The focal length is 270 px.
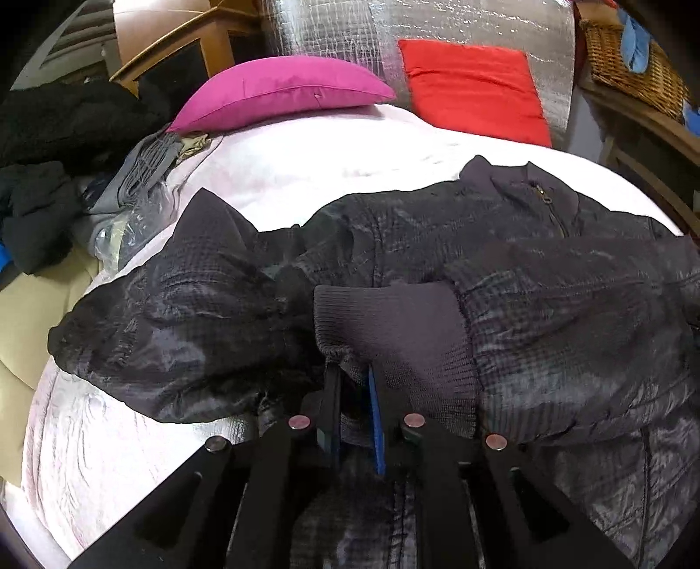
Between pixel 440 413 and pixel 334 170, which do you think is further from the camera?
pixel 334 170

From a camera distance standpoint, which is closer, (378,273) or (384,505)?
(384,505)

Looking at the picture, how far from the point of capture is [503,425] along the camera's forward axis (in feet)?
0.37

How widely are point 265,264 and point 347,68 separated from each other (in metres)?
0.39

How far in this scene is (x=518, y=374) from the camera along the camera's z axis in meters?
0.12

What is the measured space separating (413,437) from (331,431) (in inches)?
0.99

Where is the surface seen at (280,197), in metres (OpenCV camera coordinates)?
(-0.096, -0.144, 0.348)

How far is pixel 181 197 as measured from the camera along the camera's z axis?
410 millimetres

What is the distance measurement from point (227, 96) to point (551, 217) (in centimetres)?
50.1

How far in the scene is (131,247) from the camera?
333 mm

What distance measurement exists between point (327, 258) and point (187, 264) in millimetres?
98

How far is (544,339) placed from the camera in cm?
12.1

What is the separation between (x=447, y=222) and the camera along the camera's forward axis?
22.0cm

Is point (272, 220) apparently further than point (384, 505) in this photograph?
Yes

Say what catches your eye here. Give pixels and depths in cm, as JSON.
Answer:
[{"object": "black jacket", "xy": [546, 306], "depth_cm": 12.7}]

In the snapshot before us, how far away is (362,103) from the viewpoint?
35.1cm

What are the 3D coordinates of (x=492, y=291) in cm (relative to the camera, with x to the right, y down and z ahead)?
(8.1, -0.5, 13.8)

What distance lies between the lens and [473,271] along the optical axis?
0.489 feet
